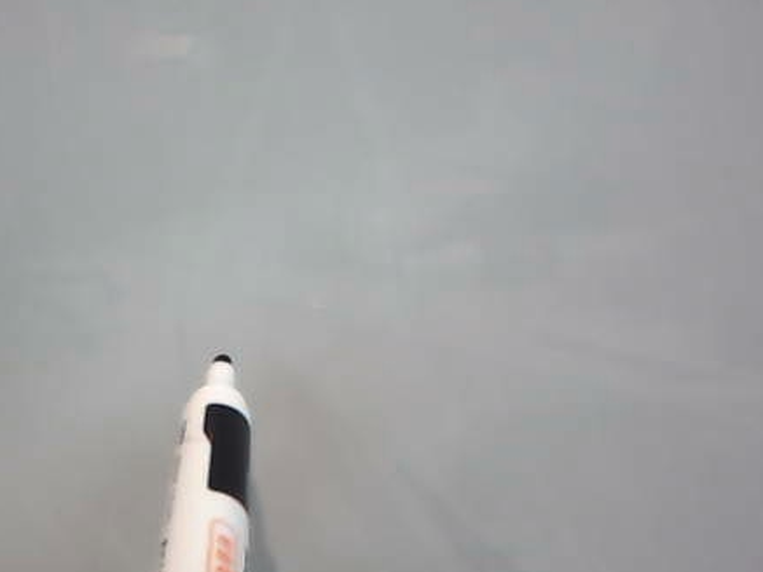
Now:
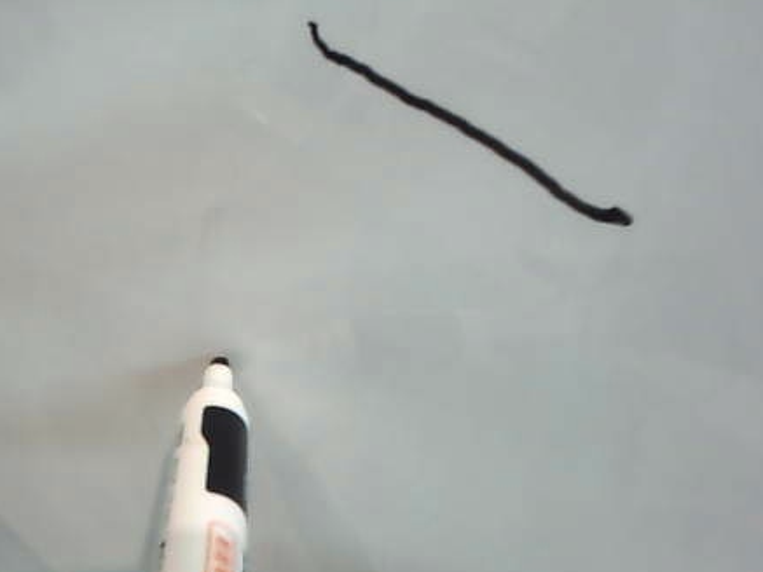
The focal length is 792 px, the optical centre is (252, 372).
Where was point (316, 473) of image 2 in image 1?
[307, 500]
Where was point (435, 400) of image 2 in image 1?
[353, 408]
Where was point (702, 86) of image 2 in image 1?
[401, 152]
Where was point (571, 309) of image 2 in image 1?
[398, 311]
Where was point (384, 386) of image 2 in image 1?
[321, 412]
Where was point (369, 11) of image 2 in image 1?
[223, 176]
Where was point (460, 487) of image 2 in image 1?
[392, 467]
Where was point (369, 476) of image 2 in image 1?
[338, 486]
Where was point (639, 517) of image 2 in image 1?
[499, 437]
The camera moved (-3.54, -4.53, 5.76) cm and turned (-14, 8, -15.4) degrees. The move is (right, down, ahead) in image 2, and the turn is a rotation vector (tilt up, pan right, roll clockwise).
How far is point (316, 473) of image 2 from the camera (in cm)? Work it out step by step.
Match in image 1: (307, 500)
Lens distortion: small
With the camera's turn undone = (307, 500) rotated by (14, -8, 15.4) degrees = (187, 302)
Parallax in y = 302 - 473 = -171 px
Pixels from centre = 302 - 372 = -70 px
Depth = (focal length · move down - pixels from centre · move ahead) / parallax = (792 · (-4.53) - (-70) · 5.76) / (-171) = (-3587.76 - (-403.2)) / (-171) = -3184.56 / (-171) = 18.6 cm
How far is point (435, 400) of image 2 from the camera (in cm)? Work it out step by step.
Match in image 1: (353, 408)
Lens distortion: small
With the camera's turn undone = (353, 408) rotated by (14, -8, 15.4) degrees = (256, 226)
Parallax in x = 256 - 435 = -179 px
Pixels from centre = 256 - 252 = 4 px
Depth = (focal length · move right - pixels from centre · move ahead) / parallax = (792 · (-3.54) - 4 · 5.76) / (-179) = (-2803.68 - 23.04) / (-179) = -2826.72 / (-179) = 15.8 cm
